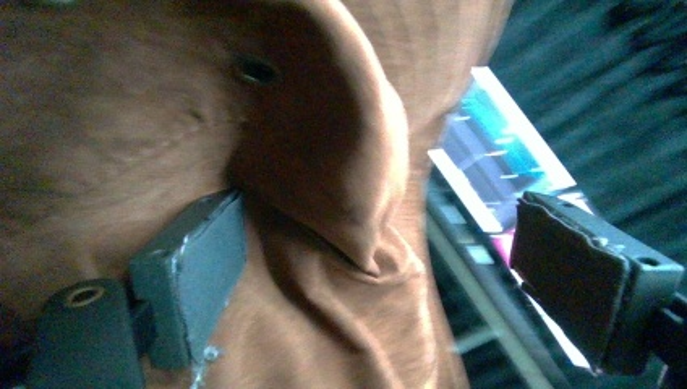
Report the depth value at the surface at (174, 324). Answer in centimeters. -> Measured from the camera, the surface at (174, 324) is 6.6 cm away.
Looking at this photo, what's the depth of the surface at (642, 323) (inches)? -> The depth of the surface at (642, 323) is 2.6 in.
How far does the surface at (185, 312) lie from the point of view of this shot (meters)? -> Seen from the camera, the surface at (185, 312) lies at a depth of 0.067 m.
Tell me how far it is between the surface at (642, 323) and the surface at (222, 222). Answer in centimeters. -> In the real scene, the surface at (642, 323) and the surface at (222, 222) are separated by 8.8 cm, point to point.
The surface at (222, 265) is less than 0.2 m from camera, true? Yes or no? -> yes
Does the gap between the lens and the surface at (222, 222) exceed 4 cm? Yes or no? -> yes
